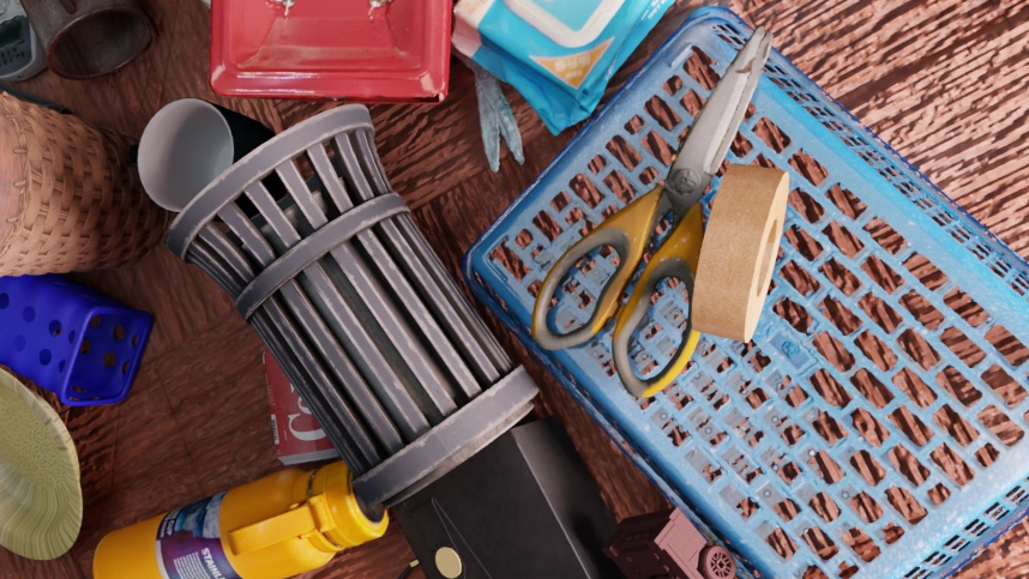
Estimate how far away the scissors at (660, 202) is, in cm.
65.0
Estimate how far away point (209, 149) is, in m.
0.805
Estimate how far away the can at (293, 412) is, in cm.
82.6
